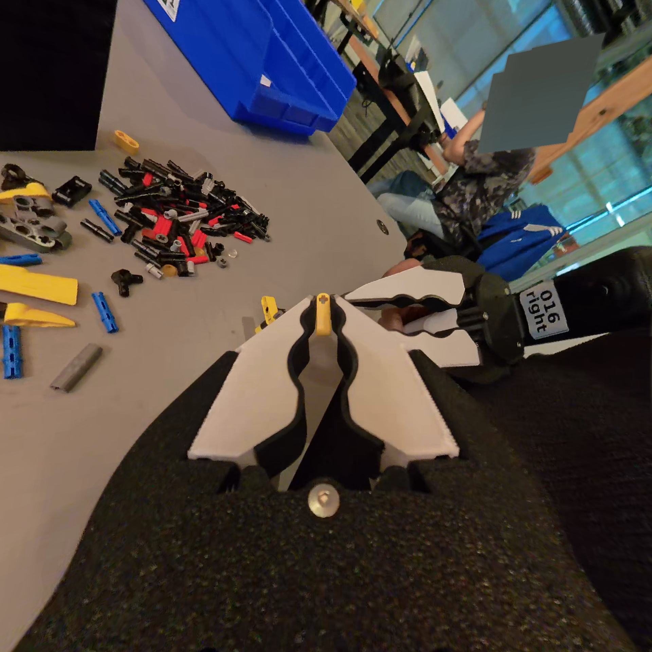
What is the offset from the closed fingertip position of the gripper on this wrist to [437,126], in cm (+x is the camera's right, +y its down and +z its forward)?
(54.9, -96.4, 118.9)

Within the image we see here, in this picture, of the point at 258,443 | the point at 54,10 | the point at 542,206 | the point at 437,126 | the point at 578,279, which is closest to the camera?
the point at 258,443

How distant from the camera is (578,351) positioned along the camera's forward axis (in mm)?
230

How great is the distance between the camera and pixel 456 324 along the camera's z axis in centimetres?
21.2

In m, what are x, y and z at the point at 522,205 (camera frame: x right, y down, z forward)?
(3.593, -2.192, 4.995)

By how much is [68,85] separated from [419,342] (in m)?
0.241

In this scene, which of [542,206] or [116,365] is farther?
[542,206]

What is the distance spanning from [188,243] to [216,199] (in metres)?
0.061

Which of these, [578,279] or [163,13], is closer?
[578,279]

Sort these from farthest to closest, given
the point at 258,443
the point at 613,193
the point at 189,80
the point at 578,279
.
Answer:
the point at 613,193 → the point at 189,80 → the point at 578,279 → the point at 258,443

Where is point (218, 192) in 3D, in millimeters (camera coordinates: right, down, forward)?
(-98, -122, 249)

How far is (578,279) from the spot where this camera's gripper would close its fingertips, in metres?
0.167

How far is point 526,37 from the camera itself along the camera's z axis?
4.412 meters

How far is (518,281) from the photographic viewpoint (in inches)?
137.39

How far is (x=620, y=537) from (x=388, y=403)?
148mm

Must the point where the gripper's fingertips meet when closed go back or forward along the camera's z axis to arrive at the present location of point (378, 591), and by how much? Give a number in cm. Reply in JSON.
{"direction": "back", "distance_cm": 11.1}

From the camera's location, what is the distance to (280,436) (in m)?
0.068

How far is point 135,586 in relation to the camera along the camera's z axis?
0.041 m

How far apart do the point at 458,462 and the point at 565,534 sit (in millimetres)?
139

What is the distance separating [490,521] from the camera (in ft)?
0.172

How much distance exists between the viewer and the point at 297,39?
0.419 metres

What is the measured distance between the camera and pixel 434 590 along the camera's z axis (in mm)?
41

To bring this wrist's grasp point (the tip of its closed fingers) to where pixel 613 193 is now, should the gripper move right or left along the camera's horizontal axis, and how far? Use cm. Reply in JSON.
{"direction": "right", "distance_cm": 464.5}

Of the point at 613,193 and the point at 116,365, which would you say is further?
the point at 613,193

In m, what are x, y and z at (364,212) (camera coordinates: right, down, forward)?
(0.067, -0.201, 0.481)

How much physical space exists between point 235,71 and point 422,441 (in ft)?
1.296

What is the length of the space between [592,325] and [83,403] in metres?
0.287
